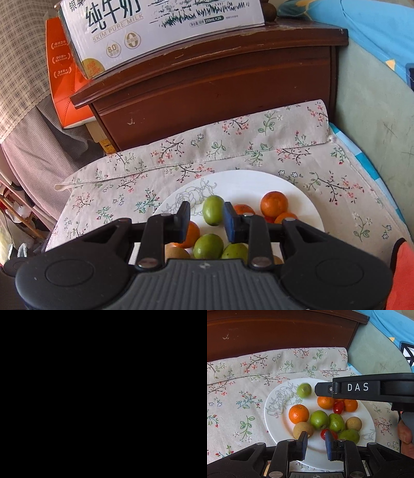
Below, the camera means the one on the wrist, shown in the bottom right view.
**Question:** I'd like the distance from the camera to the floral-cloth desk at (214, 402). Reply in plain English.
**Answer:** I'd estimate 21.0 cm.

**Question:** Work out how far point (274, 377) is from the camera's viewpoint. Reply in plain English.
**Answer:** I'd estimate 30.4 cm.

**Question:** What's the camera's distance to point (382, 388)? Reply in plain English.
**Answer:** Approximately 8.2 cm.

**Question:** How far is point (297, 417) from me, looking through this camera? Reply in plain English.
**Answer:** I'd estimate 20.5 cm.

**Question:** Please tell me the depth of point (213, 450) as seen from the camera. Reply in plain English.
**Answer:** The depth is 15.1 cm.

